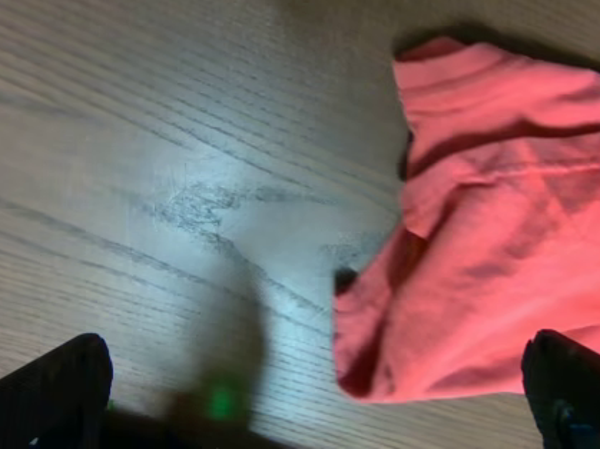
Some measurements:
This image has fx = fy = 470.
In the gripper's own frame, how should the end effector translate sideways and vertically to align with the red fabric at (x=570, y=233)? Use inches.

5.4 to the right and 2.3 down

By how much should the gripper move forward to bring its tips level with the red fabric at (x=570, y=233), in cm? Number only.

14.4

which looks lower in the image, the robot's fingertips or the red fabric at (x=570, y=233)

the robot's fingertips

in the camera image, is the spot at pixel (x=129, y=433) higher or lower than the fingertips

lower

